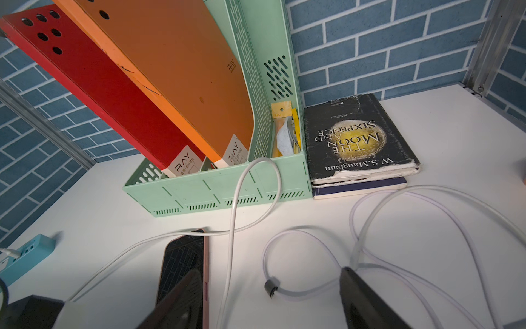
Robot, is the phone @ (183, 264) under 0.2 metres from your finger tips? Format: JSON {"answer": false}
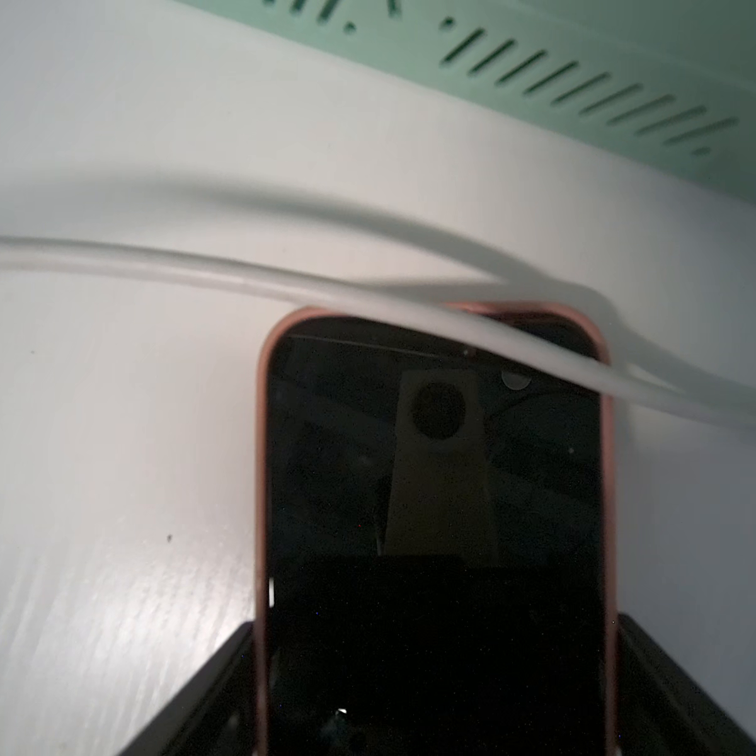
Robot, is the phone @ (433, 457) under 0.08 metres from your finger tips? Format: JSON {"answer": true}
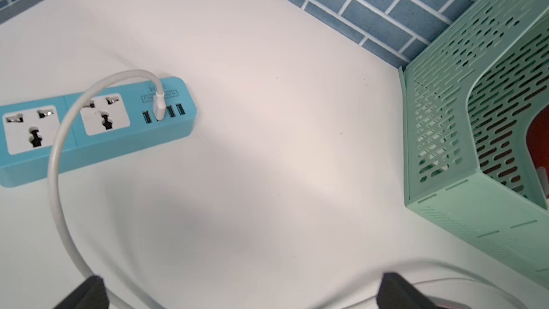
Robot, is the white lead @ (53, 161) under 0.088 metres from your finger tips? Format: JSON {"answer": false}
